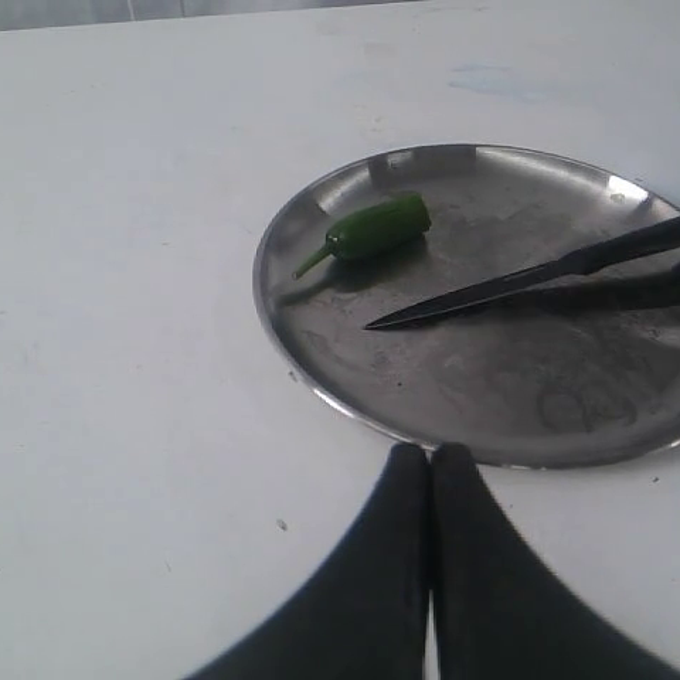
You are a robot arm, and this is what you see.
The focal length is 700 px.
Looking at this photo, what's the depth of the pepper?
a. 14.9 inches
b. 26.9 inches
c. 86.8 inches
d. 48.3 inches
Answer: a.
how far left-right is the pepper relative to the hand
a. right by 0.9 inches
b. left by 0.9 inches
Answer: b.
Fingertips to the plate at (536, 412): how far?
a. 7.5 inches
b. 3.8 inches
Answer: a.
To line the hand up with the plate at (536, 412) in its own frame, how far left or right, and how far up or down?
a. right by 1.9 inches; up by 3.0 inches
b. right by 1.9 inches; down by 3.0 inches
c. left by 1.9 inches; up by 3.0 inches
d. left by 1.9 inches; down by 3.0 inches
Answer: b.
